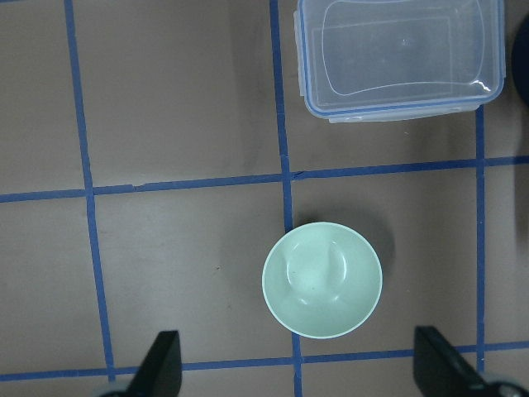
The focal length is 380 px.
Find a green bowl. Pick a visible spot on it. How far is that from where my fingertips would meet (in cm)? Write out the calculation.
Where the fingertips would meet: at (295, 339), depth ≈ 16.0 cm
Green bowl: at (322, 272), depth ≈ 47.9 cm
Forward = object depth - fingertip depth = 47.9 - 16.0 = 31.9 cm
Right of the fingertips ≈ 5.6 cm
Down from the fingertips ≈ 3.6 cm
Total distance = √(forward² + right² + down²) = √(31.9² + 5.6² + 3.6²) = 32.6 cm
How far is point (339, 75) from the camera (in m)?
0.378
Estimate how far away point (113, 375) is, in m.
0.503
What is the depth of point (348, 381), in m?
0.501
